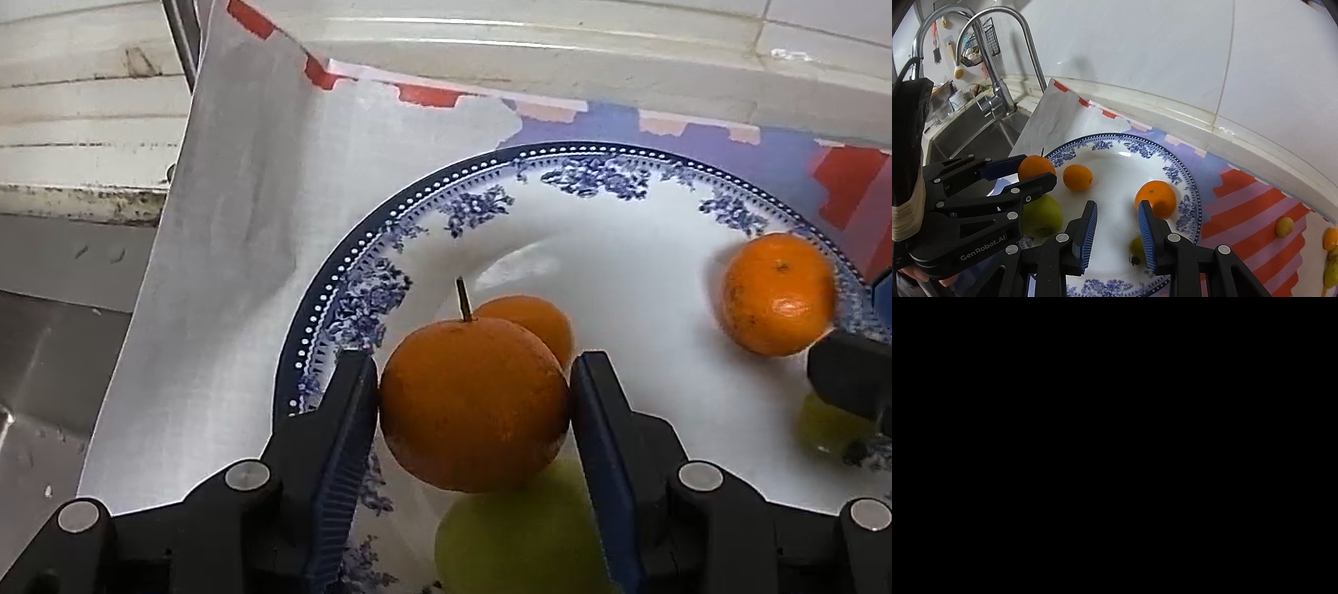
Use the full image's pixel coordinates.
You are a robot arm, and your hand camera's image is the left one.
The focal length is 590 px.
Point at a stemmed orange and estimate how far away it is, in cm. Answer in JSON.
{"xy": [472, 403], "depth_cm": 10.3}
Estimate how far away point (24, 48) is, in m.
0.257
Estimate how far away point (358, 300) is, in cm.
19.1
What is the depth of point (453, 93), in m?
0.247
